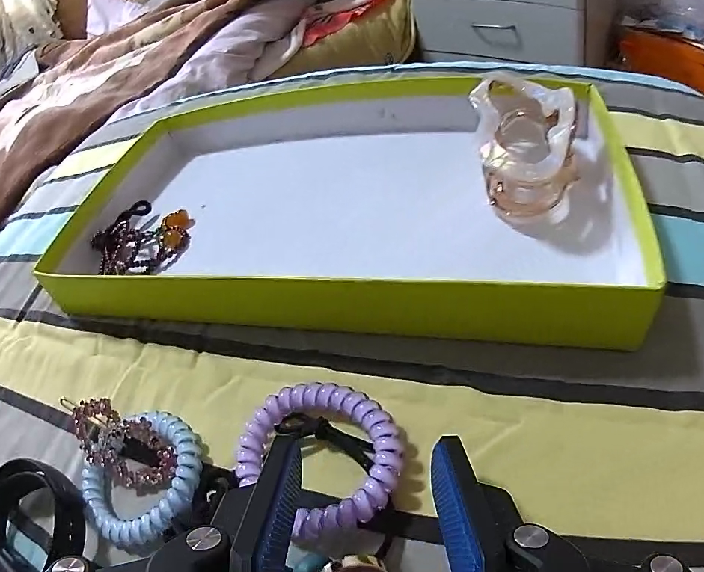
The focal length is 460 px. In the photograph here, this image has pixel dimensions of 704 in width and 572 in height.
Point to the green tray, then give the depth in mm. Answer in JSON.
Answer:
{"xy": [352, 301], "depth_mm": 151}

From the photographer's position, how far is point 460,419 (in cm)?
13.8

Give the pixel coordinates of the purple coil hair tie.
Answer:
[325,454]

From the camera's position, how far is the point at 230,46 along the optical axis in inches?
27.18

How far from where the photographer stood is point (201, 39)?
70.7 cm

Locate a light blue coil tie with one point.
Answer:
[142, 492]

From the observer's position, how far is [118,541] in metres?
0.125

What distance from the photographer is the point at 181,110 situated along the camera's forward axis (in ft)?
1.254

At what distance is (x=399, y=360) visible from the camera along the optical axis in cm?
15.7

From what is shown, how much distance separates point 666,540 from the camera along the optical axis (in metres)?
0.094

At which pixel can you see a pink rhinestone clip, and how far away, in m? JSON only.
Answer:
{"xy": [120, 443], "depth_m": 0.146}

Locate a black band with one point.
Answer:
[26,518]

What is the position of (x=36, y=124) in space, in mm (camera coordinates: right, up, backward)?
(-589, 321, -679)

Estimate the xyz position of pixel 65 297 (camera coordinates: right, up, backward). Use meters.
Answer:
(-0.146, -0.002, -0.203)

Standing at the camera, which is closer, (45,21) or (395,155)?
(395,155)

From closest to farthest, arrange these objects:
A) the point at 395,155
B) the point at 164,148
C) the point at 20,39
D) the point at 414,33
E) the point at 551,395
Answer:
the point at 551,395, the point at 395,155, the point at 164,148, the point at 414,33, the point at 20,39

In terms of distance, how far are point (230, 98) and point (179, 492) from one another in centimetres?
33.3

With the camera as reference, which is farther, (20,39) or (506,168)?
(20,39)

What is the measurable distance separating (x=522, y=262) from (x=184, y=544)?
0.154m

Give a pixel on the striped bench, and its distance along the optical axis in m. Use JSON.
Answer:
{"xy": [703, 447], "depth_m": 0.108}

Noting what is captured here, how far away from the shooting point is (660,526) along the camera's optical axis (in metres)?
0.097

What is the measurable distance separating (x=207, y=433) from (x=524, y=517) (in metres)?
0.111

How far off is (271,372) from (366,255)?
0.064 m
